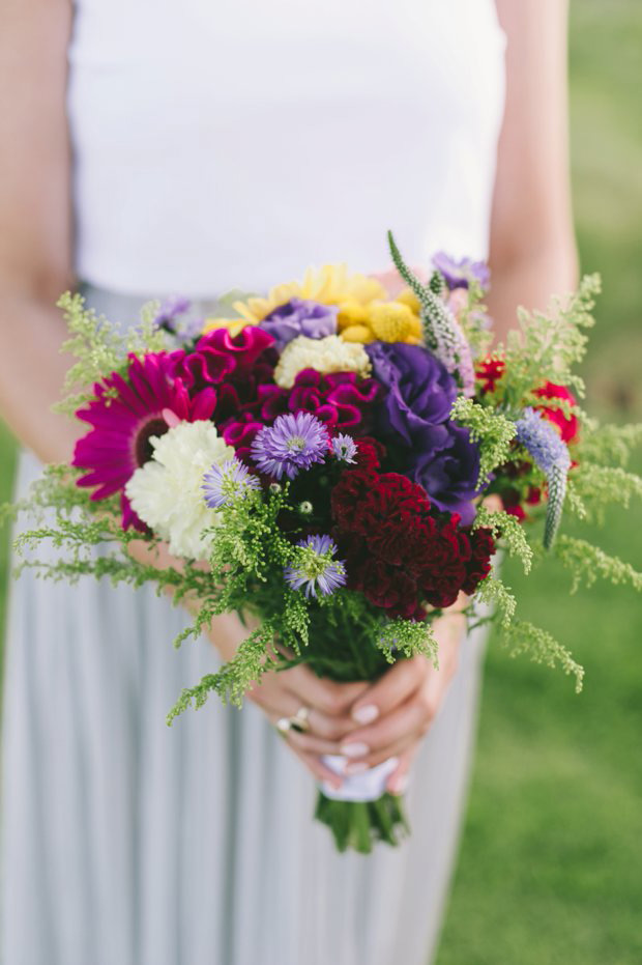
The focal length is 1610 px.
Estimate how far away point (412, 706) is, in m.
0.972
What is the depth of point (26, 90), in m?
0.965
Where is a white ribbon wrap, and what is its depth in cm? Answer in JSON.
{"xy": [357, 782], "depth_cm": 99.2}
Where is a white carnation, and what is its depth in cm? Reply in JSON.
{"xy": [179, 486], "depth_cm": 75.3}
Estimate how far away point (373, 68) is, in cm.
103.7
